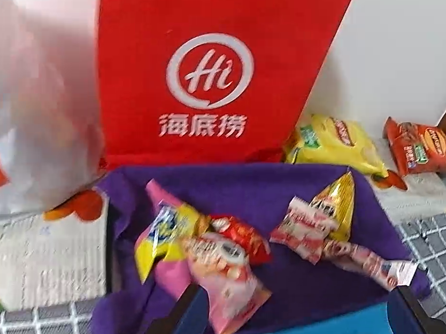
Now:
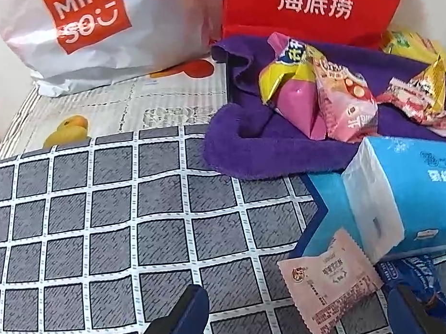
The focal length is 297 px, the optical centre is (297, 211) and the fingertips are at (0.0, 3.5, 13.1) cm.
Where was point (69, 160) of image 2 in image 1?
out of view
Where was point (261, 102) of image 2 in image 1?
[140, 281]
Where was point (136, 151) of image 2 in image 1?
out of view
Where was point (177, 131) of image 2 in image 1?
[69, 310]
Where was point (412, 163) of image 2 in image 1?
out of view
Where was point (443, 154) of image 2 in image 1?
out of view
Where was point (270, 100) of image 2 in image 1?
[148, 278]
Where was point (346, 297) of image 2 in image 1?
out of view
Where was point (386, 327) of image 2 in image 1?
out of view
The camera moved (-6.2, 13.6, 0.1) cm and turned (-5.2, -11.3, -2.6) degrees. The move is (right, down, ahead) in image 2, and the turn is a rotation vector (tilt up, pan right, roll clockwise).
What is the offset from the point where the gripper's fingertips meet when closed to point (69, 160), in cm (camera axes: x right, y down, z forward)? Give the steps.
Match in image 1: out of view, so can't triangulate
Depth by eye ≈ 20.0 cm
Right of the camera ≈ -20.0 cm
Down from the camera ≈ -4.5 cm
Offset = (right, down, depth) - fingertips = (-20.0, -4.5, 20.0) - (0.0, 3.5, 13.1) = (-20.0, -8.0, 6.9) cm
Between the fingers? no
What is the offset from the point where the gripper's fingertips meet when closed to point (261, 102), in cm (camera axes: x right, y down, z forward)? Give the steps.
Match in image 1: (140, 281)
Lens distortion: too large to triangulate
Depth by eye ≈ 28.9 cm
Right of the camera ≈ -3.7 cm
Down from the camera ≈ -11.2 cm
Offset = (right, down, depth) - fingertips = (-3.7, -11.2, 28.9) - (0.0, 3.5, 13.1) = (-3.7, -14.7, 15.8) cm
Between the fingers? no
